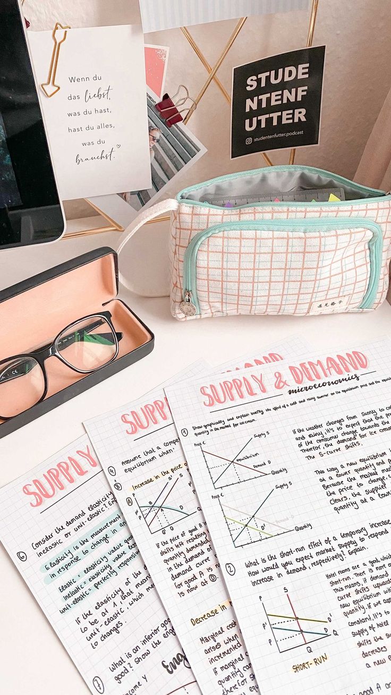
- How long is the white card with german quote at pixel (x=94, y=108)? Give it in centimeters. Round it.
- Best guess, 14 cm.
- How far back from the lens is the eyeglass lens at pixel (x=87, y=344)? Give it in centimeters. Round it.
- Close to 61 cm.
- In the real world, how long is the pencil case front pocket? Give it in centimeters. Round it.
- Maybe 16 cm.
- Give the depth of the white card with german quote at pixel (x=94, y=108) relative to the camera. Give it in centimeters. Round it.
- 63 cm or so.
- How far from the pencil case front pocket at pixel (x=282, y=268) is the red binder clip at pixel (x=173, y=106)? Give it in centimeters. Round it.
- About 19 cm apart.
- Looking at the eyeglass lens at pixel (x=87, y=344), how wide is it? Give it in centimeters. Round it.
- About 5 cm across.
